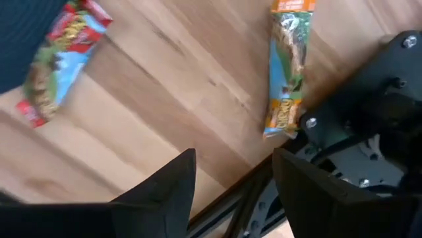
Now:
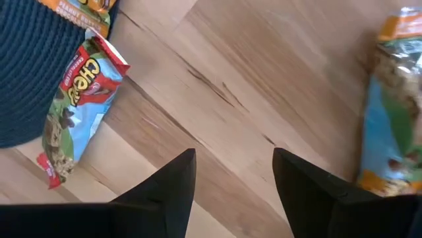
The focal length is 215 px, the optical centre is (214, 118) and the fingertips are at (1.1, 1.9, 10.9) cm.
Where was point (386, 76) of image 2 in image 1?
[277, 35]
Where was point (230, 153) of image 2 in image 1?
[185, 93]
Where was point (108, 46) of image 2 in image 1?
[93, 5]
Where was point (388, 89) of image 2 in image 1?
[278, 43]
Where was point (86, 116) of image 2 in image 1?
[71, 63]
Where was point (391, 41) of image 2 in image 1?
[278, 14]
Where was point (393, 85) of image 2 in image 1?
[280, 40]
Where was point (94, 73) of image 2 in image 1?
[81, 25]
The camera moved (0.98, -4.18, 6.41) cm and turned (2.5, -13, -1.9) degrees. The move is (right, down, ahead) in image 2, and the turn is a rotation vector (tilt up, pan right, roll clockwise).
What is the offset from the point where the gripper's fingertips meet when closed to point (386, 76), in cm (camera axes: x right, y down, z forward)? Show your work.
Same point in image 1: (277, 35)
Lens distortion: small
Corrected for the turn = (277, 35) rotated by (-2.5, 13, 1.9) degrees = (336, 41)
Parallax in x = 336 - 386 = -50 px
Pixels from centre = 336 - 214 = 122 px
Depth = (focal length · move right - pixels from centre · move ahead) / parallax = (215 · 0.98 - 122 · 6.41) / (-50) = (210.7 - 782.02) / (-50) = -571.32 / (-50) = 11.4 cm
Right of the camera ≈ 9.3 cm
Down from the camera ≈ -2.2 cm
From the fingertips = (right, down, depth) - fingertips = (9.3, -2.2, 11.4) - (1.1, 1.9, 10.9) = (8.2, -4.1, 0.5) cm
Between the fingers? no
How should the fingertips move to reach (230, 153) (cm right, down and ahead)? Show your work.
Same point in image 1: (185, 93)
Lens distortion: small
Corrected for the turn = (185, 93) rotated by (-2.5, 13, 1.9) degrees = (235, 102)
Parallax in y = 102 - 153 = -51 px
Pixels from centre = 102 - 118 = -16 px
Depth = (focal length · move down - pixels from centre · move ahead) / parallax = (215 · (-4.18) - (-16) · 6.41) / (-51) = (-898.7 - (-102.56)) / (-51) = -796.14 / (-51) = 15.6 cm
Right of the camera = (x - centre x) · depth / focal length = (230 - 214) · 15.6 / 215 = 1.2 cm
Down from the camera = (y - centre y) · depth / focal length = (153 - 118) · 15.6 / 215 = 2.5 cm
From the fingertips = (right, down, depth) - fingertips = (1.2, 2.5, 15.6) - (1.1, 1.9, 10.9) = (0.1, 0.6, 4.7) cm
Between the fingers? no
